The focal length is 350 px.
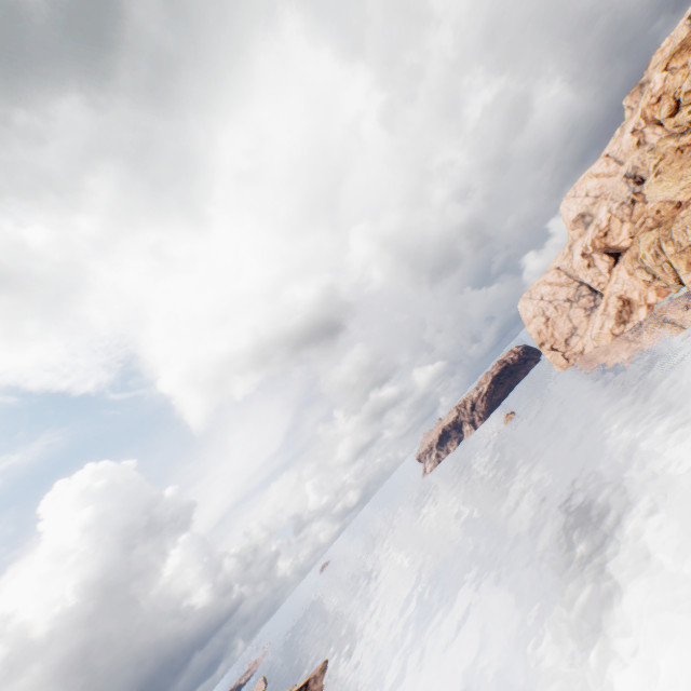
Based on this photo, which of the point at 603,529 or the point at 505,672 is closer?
the point at 505,672

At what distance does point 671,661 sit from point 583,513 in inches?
1039

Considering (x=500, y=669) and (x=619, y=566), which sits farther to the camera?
(x=500, y=669)

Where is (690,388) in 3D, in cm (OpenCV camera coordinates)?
(5388, 666, 5397)

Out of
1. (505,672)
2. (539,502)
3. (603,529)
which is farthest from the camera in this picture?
(539,502)

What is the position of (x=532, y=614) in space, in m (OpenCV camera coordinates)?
(25.13, 36.13, 46.34)

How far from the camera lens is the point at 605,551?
144 feet

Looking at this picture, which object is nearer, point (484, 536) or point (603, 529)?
point (603, 529)

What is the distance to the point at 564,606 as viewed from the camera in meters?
42.8

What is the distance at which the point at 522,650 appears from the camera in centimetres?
4331

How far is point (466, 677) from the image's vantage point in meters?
48.1

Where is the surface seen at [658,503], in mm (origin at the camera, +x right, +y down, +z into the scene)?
(38308, 19385, 42344)

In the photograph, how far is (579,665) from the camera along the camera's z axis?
1391 inches

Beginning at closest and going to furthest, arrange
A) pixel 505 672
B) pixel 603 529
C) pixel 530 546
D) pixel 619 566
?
1. pixel 619 566
2. pixel 505 672
3. pixel 603 529
4. pixel 530 546

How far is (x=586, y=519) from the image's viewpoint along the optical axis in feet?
169

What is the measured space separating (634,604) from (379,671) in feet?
195

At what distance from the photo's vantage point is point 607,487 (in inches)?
2090

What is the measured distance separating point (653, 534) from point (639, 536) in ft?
6.13

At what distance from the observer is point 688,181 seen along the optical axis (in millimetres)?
77375

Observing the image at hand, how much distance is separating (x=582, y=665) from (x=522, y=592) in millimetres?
17517

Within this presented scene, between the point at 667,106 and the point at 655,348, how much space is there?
48.4m

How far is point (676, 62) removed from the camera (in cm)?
6638

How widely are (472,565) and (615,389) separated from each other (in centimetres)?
4927
